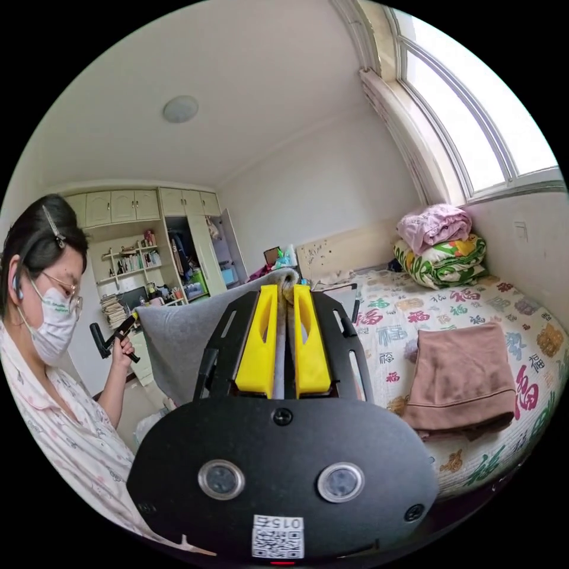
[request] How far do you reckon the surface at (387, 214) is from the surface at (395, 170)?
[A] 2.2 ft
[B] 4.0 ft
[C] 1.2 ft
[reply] A
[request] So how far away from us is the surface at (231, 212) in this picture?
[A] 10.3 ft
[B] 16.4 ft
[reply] A
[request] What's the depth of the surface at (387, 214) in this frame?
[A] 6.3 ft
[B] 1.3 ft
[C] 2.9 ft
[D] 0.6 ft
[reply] A
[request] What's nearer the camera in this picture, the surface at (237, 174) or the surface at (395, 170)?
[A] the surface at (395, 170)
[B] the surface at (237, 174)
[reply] A
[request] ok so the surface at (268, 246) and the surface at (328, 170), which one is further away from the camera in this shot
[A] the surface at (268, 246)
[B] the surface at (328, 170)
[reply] A
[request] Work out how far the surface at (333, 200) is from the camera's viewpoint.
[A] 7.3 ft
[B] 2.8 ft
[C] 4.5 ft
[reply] A
